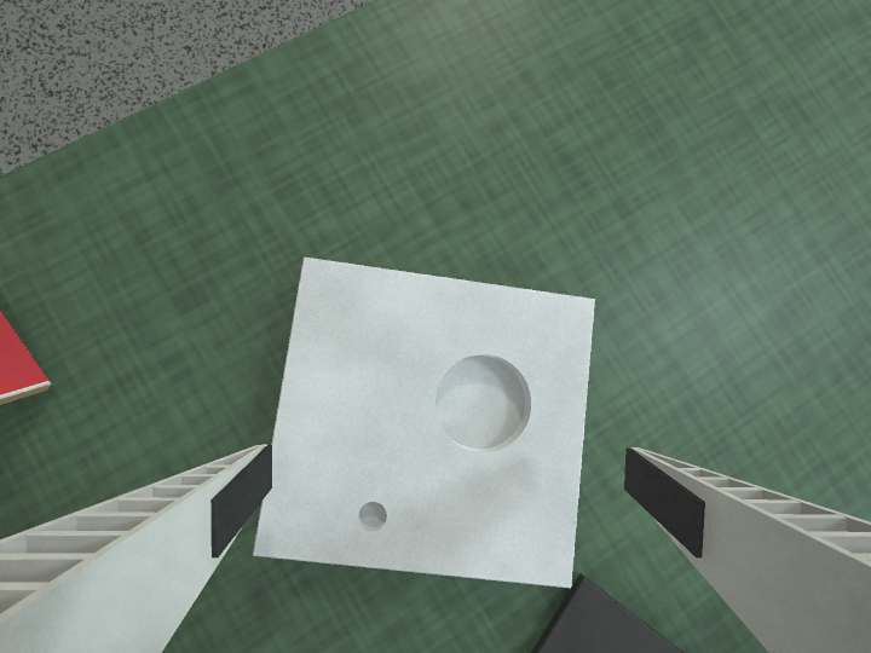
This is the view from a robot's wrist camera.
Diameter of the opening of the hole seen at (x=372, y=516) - 10 millimetres
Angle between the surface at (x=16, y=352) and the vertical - 35 degrees
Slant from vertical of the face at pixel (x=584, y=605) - 81 degrees
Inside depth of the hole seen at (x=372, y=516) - 5 millimetres
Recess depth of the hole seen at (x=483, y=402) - 9 millimetres
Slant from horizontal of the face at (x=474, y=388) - 0 degrees
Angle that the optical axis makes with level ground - 82 degrees
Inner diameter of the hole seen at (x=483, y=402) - 35 millimetres
